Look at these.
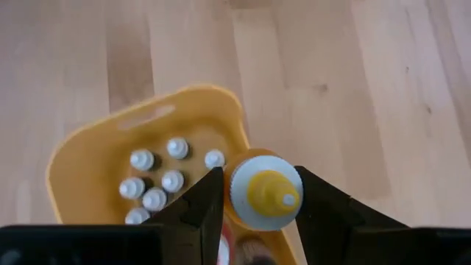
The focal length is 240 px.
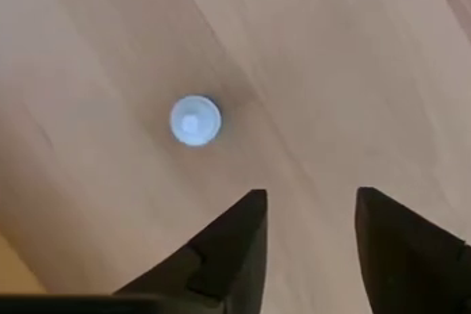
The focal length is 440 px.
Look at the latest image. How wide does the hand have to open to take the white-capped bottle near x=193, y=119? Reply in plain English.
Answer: About 0.018 m.
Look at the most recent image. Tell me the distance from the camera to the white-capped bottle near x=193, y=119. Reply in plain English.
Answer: Roughly 0.150 m.
